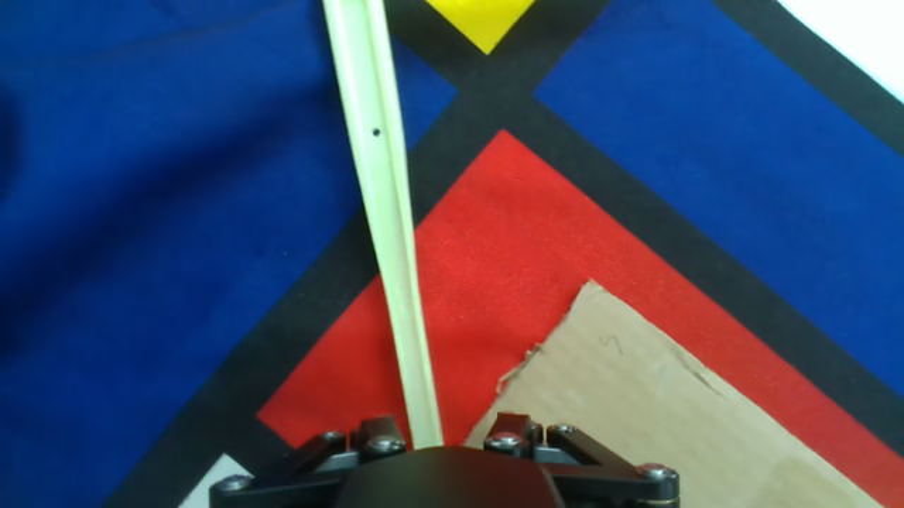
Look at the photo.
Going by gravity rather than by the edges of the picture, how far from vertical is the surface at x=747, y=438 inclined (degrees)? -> about 89°
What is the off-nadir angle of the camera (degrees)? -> about 4°
